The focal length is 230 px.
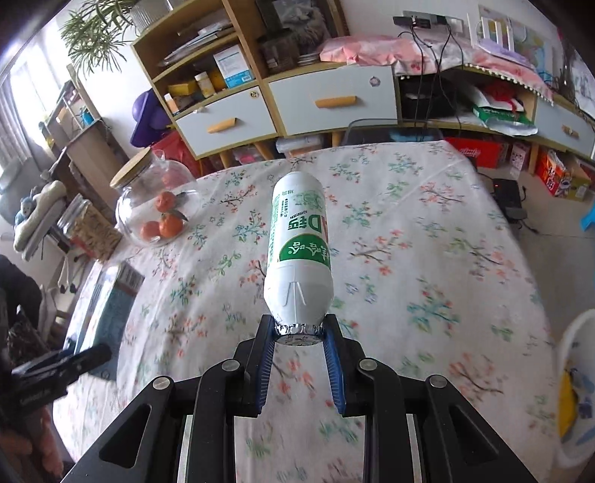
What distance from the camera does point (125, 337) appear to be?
22.2 cm

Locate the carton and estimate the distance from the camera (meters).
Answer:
(108, 299), 0.156 meters

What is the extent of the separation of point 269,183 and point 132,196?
7.67 inches

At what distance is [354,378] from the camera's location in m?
0.066

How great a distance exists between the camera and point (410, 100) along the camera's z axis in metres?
0.550

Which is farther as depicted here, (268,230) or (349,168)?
(349,168)

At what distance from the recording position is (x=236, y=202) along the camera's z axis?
32.4 centimetres

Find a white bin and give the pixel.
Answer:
(578, 389)

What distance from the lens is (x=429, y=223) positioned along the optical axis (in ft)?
0.690

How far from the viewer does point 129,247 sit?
352 millimetres

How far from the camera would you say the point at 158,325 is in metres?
0.218

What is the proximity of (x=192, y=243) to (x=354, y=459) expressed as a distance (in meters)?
0.297

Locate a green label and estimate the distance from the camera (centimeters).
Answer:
(299, 254), 12.0 centimeters

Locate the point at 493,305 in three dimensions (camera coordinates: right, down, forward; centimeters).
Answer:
(16.5, 4.9, 13.9)

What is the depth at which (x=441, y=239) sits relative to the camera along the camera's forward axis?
195 mm

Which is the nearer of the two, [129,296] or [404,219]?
[129,296]

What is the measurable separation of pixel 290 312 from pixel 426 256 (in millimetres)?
149

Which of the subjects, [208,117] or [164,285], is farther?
[208,117]

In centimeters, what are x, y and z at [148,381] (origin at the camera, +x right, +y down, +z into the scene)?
(-16.1, 14.4, 17.6)
